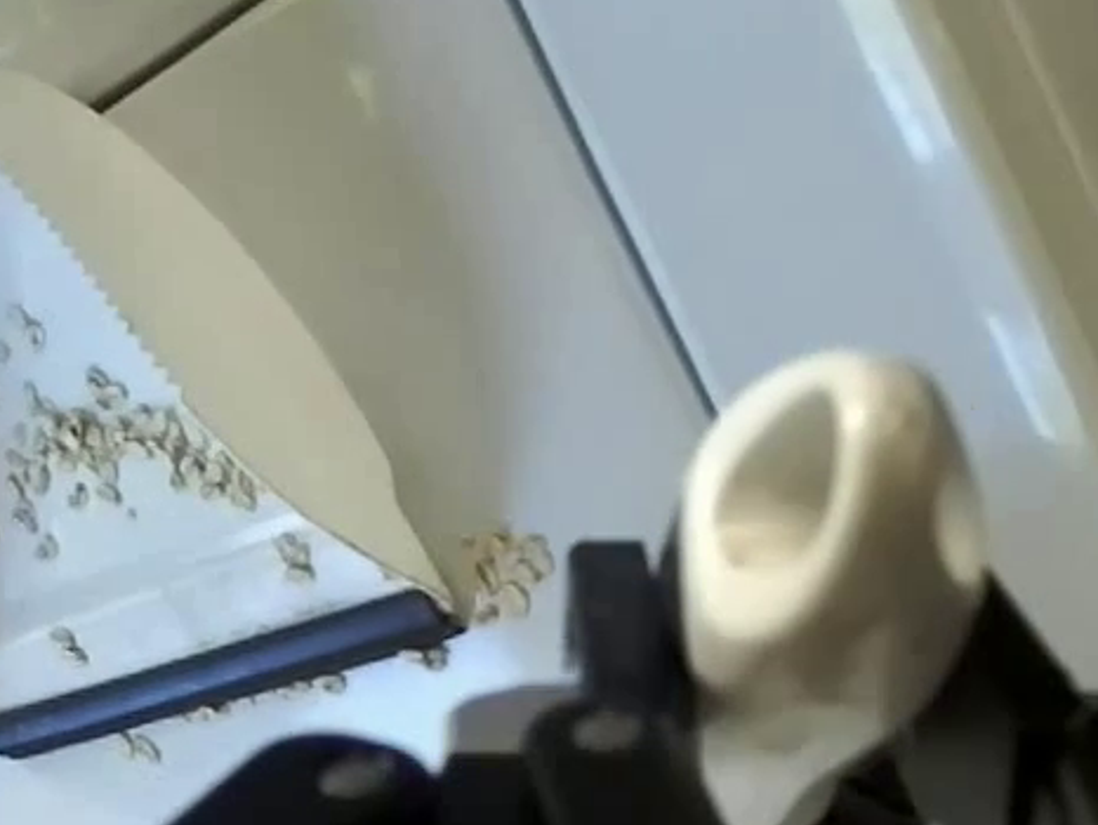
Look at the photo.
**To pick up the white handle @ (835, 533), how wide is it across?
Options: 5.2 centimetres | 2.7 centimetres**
2.7 centimetres

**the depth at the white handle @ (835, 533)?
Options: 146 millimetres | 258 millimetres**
146 millimetres

